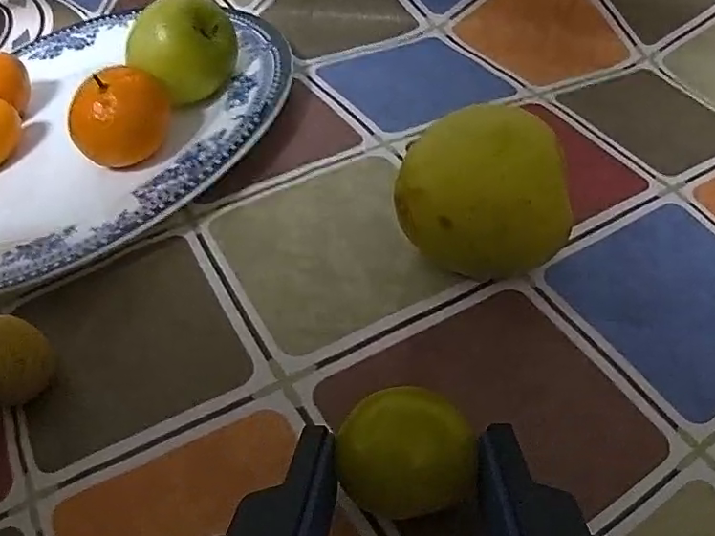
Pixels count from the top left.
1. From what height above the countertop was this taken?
About 13.1cm.
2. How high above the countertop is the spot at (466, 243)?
About 2.4cm.
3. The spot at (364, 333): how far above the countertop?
About 0.0cm.
